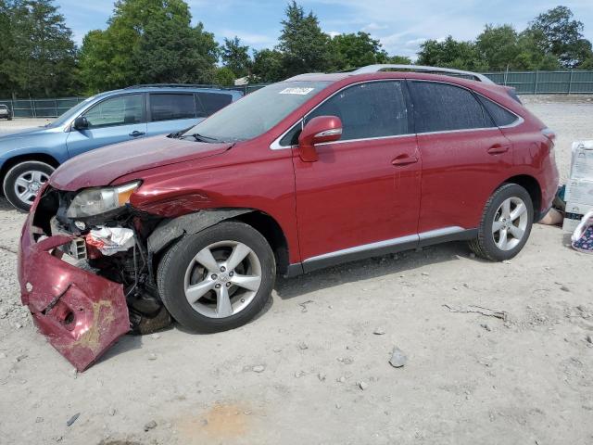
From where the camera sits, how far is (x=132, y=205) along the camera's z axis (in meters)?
3.11

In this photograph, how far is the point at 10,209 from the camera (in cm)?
725

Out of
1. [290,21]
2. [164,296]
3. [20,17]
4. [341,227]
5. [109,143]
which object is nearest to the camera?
[164,296]

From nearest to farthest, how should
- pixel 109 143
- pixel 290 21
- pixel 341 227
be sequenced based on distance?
pixel 341 227, pixel 109 143, pixel 290 21

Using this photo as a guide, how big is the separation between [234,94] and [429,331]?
20.3ft

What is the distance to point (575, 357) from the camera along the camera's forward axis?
320 centimetres

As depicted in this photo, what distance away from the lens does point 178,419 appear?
8.61ft

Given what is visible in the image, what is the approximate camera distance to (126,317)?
3131 millimetres

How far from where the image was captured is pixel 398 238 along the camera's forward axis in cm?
414

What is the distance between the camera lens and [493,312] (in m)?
3.80

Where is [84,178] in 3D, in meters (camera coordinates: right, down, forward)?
(-1.45, -0.30, 3.36)

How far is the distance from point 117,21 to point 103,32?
2.37 metres

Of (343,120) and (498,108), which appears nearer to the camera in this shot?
(343,120)

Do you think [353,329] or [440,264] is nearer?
[353,329]

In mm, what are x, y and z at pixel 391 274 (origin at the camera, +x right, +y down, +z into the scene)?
(886, 488, 4574)

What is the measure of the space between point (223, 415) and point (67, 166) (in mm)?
2365

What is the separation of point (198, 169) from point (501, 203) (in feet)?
9.68

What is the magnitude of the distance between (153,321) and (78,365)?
0.60 metres

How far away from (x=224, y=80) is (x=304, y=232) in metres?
51.7

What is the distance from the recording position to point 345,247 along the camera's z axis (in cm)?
386

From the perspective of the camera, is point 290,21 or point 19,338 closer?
point 19,338

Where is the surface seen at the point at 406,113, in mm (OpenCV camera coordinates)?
(928, -920, 4145)

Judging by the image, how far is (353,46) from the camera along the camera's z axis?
196 feet
